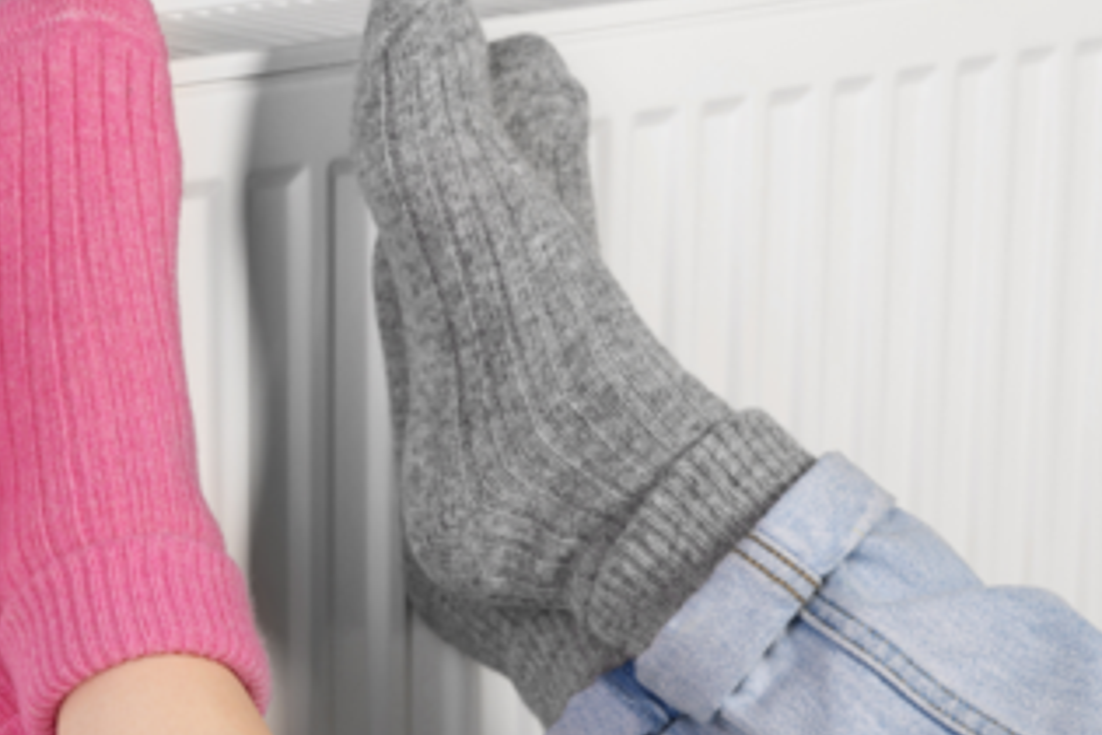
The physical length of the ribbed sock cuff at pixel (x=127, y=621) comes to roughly 8.7 centimetres.
